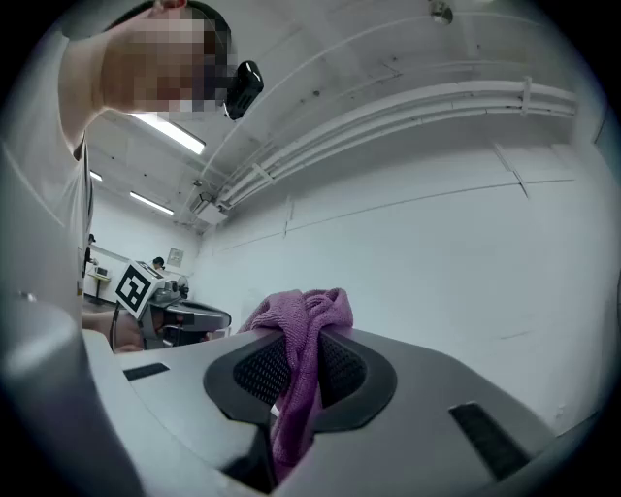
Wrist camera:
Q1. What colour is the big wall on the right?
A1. The wall is white.

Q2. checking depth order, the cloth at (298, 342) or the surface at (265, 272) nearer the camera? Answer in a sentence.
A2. The cloth at (298, 342) is nearer.

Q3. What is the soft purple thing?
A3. A piece of cloth.

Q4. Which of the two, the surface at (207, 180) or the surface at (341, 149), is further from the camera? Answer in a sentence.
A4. The surface at (207, 180) is the more distant one.

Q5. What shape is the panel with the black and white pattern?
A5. It is square.

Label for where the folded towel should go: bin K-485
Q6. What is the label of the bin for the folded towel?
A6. K-485

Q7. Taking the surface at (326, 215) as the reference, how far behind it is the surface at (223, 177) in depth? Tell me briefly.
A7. 0.96 m, approximately.

